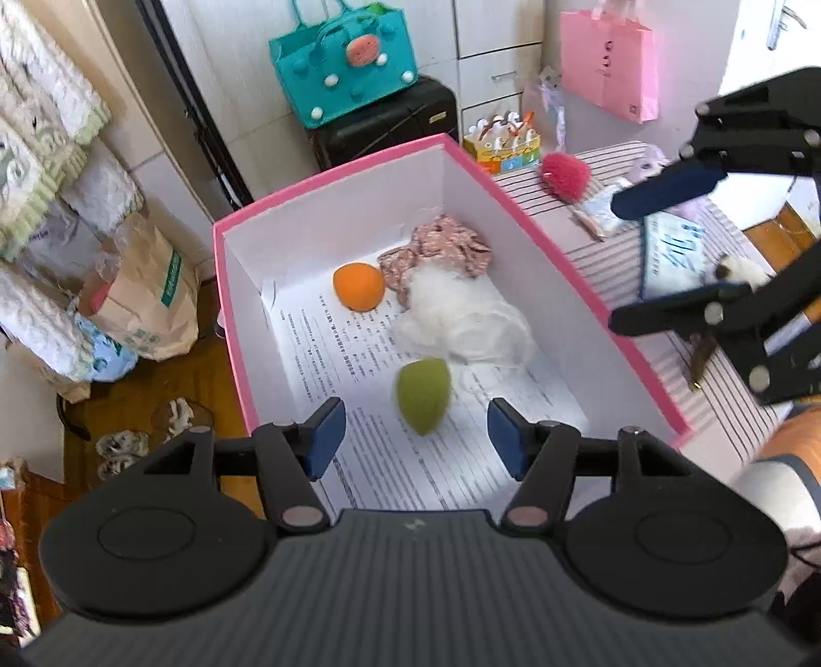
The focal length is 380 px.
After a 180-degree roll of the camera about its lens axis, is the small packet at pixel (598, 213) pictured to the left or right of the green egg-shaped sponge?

left

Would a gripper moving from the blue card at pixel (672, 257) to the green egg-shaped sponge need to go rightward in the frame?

no

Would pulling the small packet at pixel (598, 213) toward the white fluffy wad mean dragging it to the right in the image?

no

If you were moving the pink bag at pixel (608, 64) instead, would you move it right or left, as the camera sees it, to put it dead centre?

left

